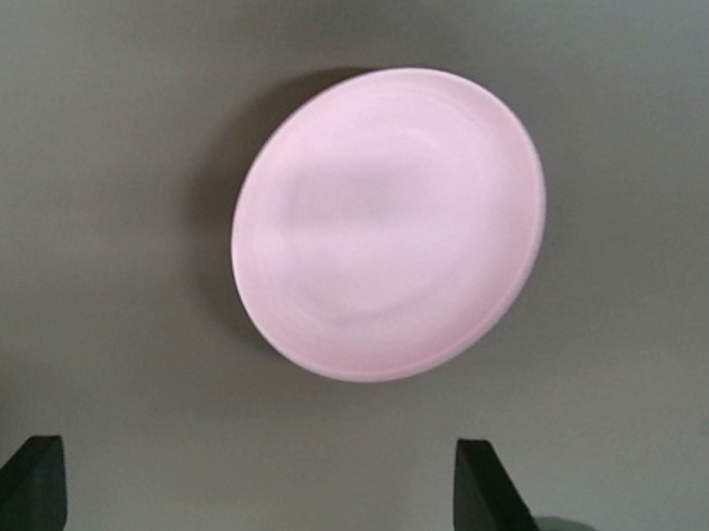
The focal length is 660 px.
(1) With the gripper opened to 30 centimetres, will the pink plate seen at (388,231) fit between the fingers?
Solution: yes
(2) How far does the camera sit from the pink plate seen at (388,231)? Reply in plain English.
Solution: The distance from the camera to the pink plate seen at (388,231) is 42.5 centimetres.
